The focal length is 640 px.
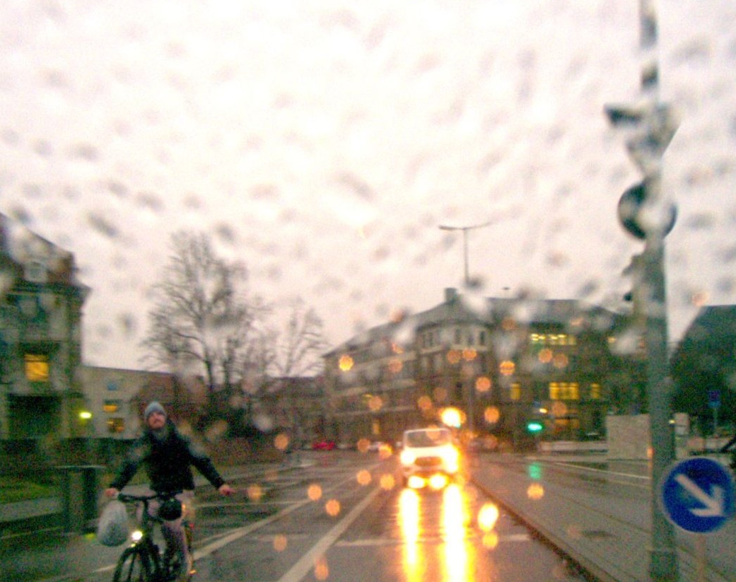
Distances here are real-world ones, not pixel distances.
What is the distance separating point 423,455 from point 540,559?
49.6 feet

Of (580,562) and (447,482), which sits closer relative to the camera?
(580,562)

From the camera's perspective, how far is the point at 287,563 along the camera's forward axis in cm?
834

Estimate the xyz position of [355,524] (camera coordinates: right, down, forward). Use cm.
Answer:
(-25, 459, 1211)

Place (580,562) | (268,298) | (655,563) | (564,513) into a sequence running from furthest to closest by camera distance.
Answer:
(268,298)
(564,513)
(580,562)
(655,563)

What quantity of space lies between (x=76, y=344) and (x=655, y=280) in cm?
5595

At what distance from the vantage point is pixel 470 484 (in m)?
20.9

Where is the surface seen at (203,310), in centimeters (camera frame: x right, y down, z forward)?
(-1597, 206, 6255)

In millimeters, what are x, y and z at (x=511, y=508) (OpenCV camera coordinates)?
(2931, 4419, 12711)

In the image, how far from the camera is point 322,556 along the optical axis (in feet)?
28.6

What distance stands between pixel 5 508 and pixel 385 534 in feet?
41.5

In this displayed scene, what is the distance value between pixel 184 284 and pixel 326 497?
1684 inches

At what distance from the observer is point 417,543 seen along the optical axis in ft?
31.2

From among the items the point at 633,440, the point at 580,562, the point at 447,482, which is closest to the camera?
the point at 580,562

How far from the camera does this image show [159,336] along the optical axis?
7486cm

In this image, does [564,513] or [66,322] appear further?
[66,322]

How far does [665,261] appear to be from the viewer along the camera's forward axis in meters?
6.09

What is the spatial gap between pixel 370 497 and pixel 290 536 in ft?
23.7

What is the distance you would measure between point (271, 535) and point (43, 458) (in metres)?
35.5

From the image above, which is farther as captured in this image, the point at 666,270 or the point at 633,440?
the point at 633,440

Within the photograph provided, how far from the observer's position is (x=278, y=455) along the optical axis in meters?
58.3

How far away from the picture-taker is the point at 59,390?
50.4m

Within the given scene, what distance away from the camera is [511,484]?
61.3 feet
